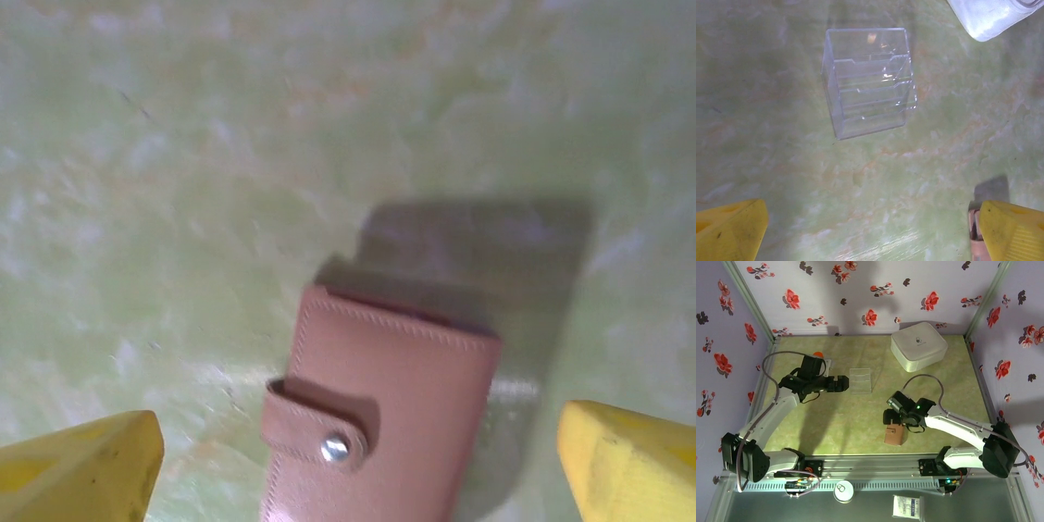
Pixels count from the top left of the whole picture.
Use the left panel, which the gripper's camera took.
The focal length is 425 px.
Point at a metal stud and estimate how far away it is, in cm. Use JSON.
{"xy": [335, 448], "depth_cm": 15.3}
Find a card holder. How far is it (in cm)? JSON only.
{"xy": [404, 403], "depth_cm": 14.9}
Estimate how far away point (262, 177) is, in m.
0.170
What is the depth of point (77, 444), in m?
0.075
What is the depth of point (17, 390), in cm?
20.9
